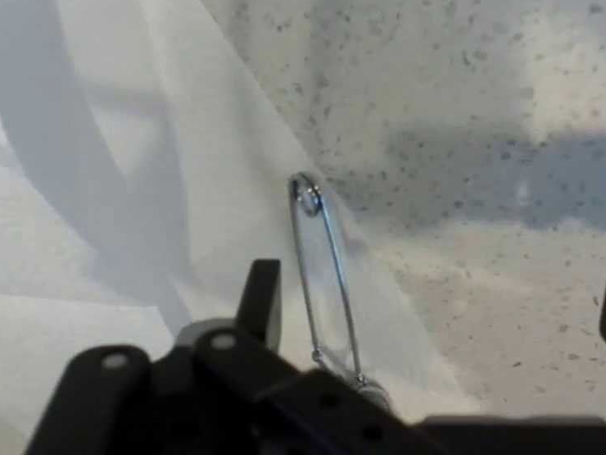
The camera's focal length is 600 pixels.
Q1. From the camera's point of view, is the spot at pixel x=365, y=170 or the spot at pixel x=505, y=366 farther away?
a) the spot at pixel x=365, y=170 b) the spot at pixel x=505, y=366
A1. b

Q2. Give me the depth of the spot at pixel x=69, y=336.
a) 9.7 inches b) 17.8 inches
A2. a

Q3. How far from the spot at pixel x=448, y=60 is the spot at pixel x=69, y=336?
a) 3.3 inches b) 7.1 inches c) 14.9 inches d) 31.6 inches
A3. b

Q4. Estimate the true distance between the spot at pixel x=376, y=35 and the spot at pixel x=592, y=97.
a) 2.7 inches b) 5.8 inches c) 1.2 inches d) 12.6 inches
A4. a

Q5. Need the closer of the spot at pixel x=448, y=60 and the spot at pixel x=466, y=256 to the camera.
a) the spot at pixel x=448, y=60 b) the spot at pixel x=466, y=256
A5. a

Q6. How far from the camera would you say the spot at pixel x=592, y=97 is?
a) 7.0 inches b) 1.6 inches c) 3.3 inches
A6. a

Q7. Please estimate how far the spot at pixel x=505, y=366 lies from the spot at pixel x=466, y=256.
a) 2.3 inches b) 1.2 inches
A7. a

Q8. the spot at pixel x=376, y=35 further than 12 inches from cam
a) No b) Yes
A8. a

